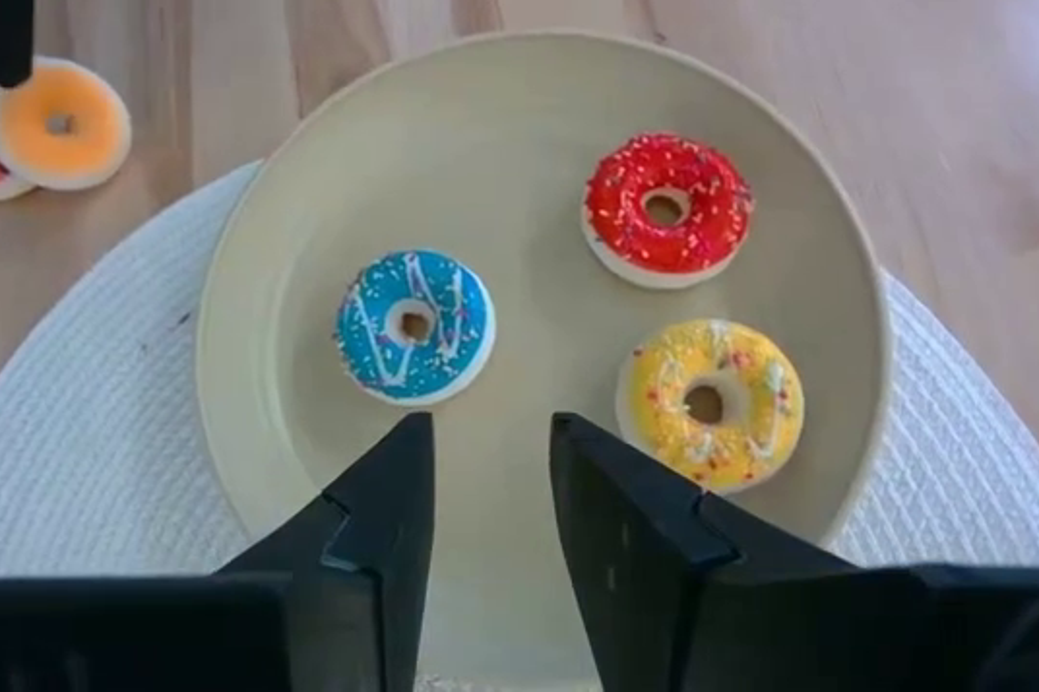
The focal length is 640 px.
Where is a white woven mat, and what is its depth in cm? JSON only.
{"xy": [59, 440], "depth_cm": 22.1}
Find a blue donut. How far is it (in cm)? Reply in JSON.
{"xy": [415, 326], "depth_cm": 19.4}
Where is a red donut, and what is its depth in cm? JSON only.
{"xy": [667, 208], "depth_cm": 19.8}
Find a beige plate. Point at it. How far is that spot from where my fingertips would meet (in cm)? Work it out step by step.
Where the fingertips would meet: pixel (507, 452), depth: about 10.9 cm
Beige plate: pixel (836, 247), depth: about 17.7 cm
Ahead = object depth - fingertip depth = 17.7 - 10.9 = 6.8 cm
Right of the fingertips: about 10.0 cm
Down from the fingertips: about -4.6 cm
Total distance = sqrt(ahead^2 + right^2 + down^2) = sqrt(6.8^2 + 10.0^2 + (-4.6)^2) = 12.9 cm
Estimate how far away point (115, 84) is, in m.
0.27
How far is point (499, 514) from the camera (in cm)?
18.6
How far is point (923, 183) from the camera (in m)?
0.20
